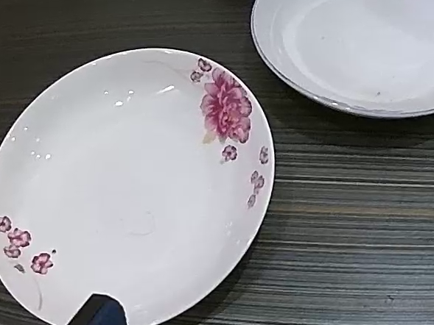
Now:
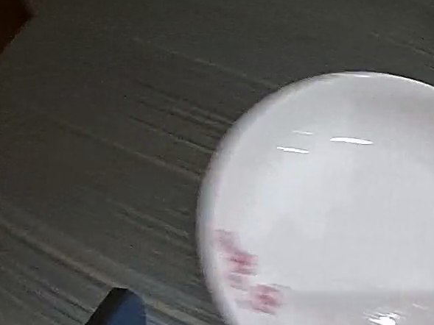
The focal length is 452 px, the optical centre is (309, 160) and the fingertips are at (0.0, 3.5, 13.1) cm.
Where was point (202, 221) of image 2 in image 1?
out of view
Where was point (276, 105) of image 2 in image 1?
[29, 112]
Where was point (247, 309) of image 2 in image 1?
[16, 271]
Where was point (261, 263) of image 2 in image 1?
[33, 236]
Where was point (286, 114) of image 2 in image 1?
[39, 116]
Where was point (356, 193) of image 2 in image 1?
[108, 160]
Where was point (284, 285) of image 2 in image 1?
[56, 250]
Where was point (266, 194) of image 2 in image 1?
[35, 183]
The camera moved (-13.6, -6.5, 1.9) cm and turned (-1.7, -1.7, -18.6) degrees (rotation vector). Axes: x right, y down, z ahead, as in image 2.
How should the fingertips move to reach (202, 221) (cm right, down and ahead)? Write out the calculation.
Match in image 1: out of view, so can't triangulate
Depth by eye ≈ 23.6 cm
Right of the camera ≈ -5.8 cm
Down from the camera ≈ 3.2 cm
Offset = (right, down, depth) - fingertips = (-5.8, 3.2, 23.6) - (0.0, 3.5, 13.1) = (-5.8, -0.3, 10.5) cm
Between the fingers? no
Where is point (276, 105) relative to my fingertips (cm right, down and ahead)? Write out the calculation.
Match in image 1: (29, 112)
Lens distortion: too large to triangulate
Depth by eye ≈ 23.9 cm
Right of the camera = (x - centre x) * depth / focal length = (276 - 309) * 23.9 / 452 = -1.7 cm
Down from the camera = (y - centre y) * depth / focal length = (105 - 160) * 23.9 / 452 = -2.9 cm
Offset = (right, down, depth) - fingertips = (-1.7, -2.9, 23.9) - (0.0, 3.5, 13.1) = (-1.7, -6.4, 10.8) cm
Between the fingers? no
